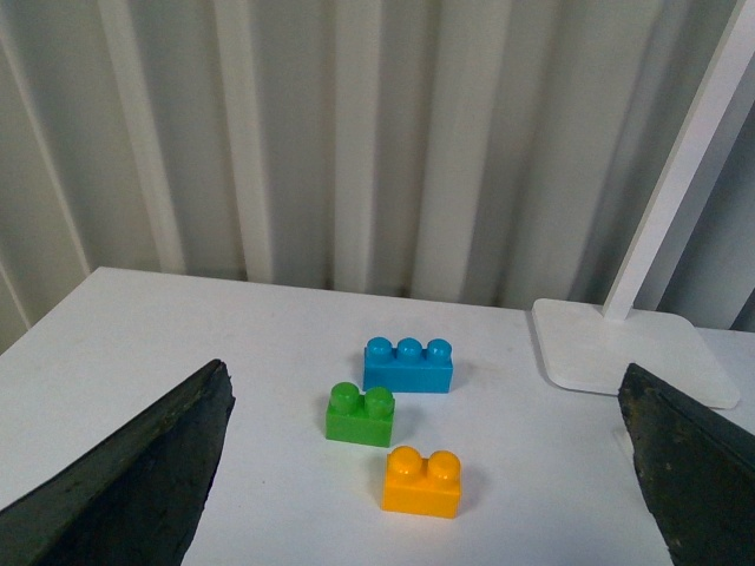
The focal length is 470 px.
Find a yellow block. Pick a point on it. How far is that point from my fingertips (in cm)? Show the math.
Where the fingertips would meet: at (424, 374), depth: about 10.2 cm
Yellow block: at (422, 486), depth: about 38.1 cm
Ahead = object depth - fingertip depth = 38.1 - 10.2 = 27.9 cm
Right of the fingertips: about 2.7 cm
Down from the fingertips: about 14.1 cm
Distance = sqrt(ahead^2 + right^2 + down^2) = sqrt(27.9^2 + 2.7^2 + 14.1^2) = 31.4 cm
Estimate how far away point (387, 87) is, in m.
0.582
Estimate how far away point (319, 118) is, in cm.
62.2
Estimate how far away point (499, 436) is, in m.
0.478
